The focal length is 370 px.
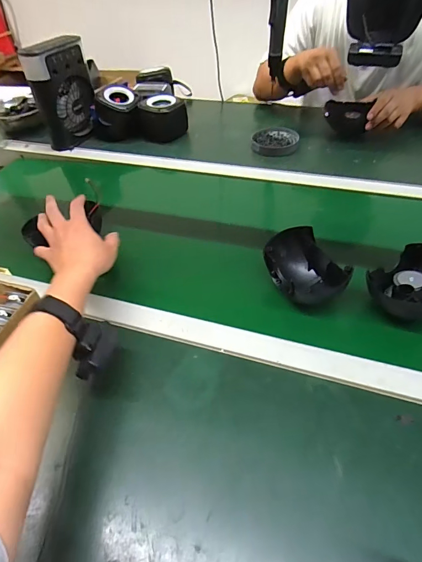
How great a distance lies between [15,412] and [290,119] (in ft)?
3.69

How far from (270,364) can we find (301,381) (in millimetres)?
44

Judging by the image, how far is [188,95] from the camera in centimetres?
118.2

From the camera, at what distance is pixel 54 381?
0.37 metres

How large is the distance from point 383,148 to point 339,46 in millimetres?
291

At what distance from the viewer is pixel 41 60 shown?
0.83 m

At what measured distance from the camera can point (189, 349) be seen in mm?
504

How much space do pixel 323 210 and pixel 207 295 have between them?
567mm

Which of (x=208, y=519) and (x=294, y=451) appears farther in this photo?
(x=294, y=451)

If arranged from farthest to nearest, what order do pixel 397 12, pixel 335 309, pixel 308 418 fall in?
1. pixel 397 12
2. pixel 335 309
3. pixel 308 418

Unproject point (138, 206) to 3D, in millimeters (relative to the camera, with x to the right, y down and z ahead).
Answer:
(-235, -242, 1195)

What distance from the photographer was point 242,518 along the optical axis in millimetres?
364

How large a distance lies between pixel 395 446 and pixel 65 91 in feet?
3.29

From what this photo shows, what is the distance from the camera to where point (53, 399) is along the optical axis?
0.36m

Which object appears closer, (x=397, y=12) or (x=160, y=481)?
(x=160, y=481)

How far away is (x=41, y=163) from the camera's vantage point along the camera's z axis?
1.02 meters

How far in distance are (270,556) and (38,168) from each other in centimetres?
104.6

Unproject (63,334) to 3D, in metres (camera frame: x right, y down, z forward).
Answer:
(-0.159, 0.057, 0.399)

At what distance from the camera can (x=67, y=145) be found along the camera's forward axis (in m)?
0.97

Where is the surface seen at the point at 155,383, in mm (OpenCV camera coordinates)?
(-71, 131, 472)

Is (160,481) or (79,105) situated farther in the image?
(79,105)

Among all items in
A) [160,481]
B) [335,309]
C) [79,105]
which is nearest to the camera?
[160,481]

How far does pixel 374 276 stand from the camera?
20.29 inches
